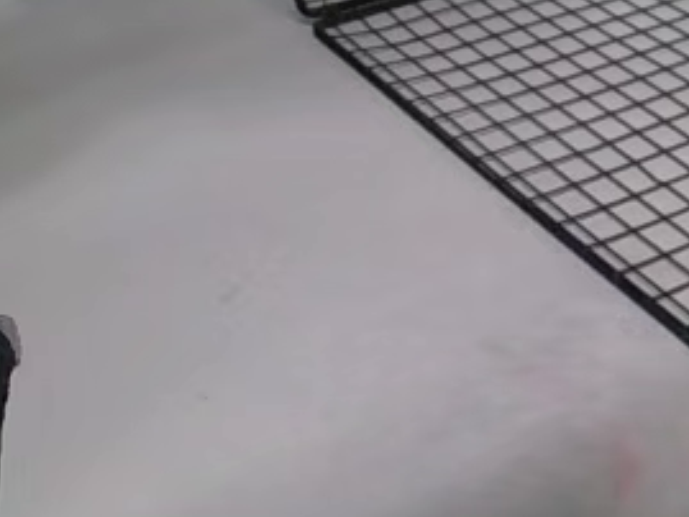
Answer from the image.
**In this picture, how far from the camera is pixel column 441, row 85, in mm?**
357 mm

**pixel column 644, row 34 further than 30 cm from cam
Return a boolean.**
True

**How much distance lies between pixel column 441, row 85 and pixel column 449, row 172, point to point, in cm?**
5.2 cm

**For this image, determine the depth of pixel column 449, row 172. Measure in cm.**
31.8 cm

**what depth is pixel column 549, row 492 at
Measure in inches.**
8.8 in

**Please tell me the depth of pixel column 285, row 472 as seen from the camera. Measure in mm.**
226 mm

